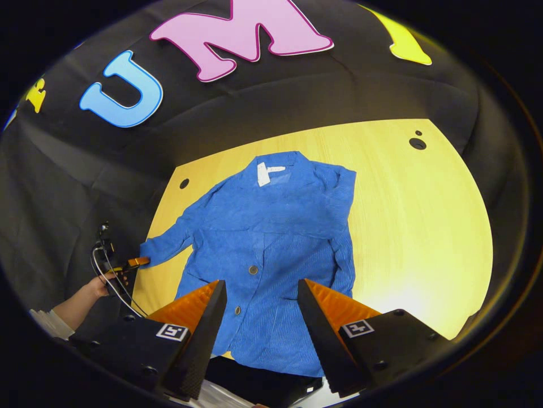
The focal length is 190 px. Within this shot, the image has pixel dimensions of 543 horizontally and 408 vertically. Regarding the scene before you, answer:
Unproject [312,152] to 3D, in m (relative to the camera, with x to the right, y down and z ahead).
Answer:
(0.123, -0.171, 0.510)

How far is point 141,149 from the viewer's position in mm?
592

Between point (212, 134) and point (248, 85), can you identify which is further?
point (212, 134)

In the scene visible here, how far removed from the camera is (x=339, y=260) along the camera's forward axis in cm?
30.4

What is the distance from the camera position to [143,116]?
0.406 m

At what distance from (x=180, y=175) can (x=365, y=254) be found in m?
0.786

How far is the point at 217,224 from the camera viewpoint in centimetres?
49.1

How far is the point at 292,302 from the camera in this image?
0.296 metres

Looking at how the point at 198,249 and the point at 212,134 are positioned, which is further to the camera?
the point at 212,134

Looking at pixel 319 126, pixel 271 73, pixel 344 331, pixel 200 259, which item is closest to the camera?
pixel 344 331

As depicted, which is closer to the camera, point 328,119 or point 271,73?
point 271,73

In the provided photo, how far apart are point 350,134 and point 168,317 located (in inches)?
24.02

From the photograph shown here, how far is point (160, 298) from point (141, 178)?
2.330ft

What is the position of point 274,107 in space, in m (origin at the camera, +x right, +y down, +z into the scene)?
(0.016, -0.323, 0.471)

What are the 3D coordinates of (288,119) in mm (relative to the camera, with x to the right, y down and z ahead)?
(61, -306, 522)

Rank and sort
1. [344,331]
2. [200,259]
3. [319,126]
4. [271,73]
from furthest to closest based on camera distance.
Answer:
[319,126], [200,259], [271,73], [344,331]

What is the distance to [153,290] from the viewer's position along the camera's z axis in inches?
17.91

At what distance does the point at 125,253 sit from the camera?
79.1 centimetres

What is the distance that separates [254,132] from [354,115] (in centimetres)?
34.8

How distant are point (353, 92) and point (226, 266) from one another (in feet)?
2.049

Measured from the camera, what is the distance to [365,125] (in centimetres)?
48.8

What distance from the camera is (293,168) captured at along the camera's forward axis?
1.604 ft

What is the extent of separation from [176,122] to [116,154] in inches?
16.35
